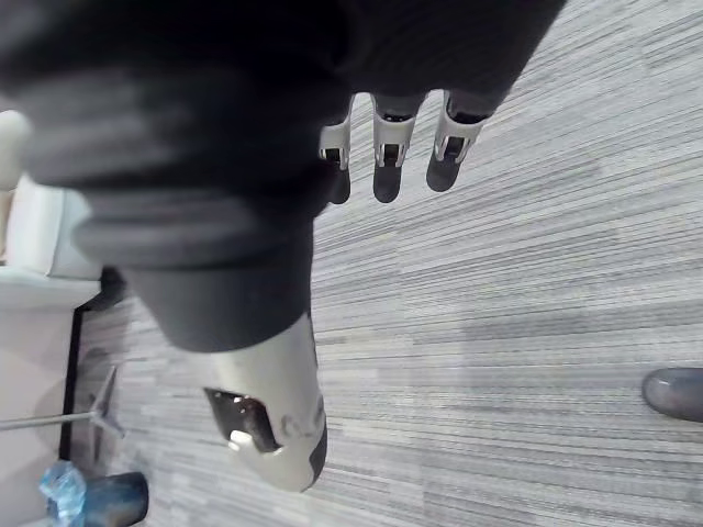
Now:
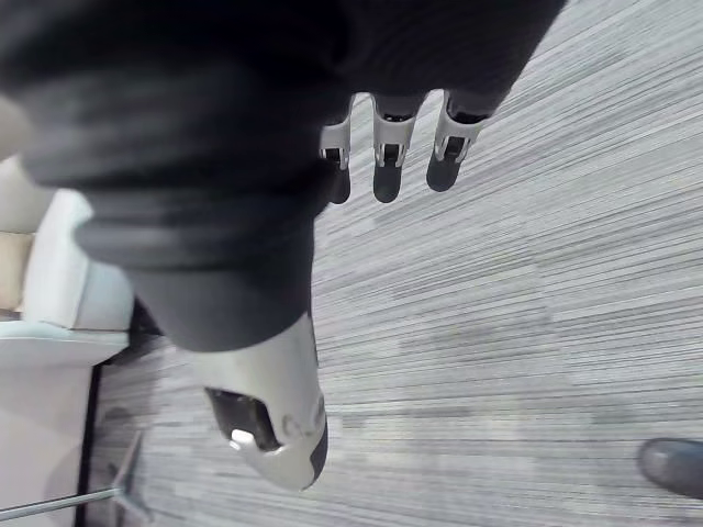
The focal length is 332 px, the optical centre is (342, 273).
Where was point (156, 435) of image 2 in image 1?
[127, 369]
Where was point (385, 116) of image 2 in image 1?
on the gripper
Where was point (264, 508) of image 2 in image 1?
[204, 419]
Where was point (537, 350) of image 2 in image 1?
[384, 297]
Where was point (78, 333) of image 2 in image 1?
[55, 279]
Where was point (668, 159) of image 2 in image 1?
[480, 157]
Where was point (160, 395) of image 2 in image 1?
[131, 336]
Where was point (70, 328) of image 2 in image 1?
[47, 275]
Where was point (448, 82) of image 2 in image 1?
on the gripper
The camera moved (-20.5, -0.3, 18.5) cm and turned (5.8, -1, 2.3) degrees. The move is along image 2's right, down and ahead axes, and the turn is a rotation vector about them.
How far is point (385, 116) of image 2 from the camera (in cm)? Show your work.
Match in image 1: it moves with the camera, so can't triangulate
Depth ≈ 13.5 cm
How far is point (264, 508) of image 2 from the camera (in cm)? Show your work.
Match in image 1: (204, 419)
Lens distortion: small
With the camera's turn undone = (204, 419) rotated by (-5.8, 1, -2.3) degrees = (211, 466)
Shift in x = 211 − 264 = -53 px
Pixels from centre = 211 − 342 = -131 px
Depth = (focal length × move right − pixels from centre × move ahead) / shift = (332 × (-20.5) − (-131) × 18.5) / (-53) = (-6806 − (-2423.5)) / (-53) = -4382.5 / (-53) = 82.7 cm
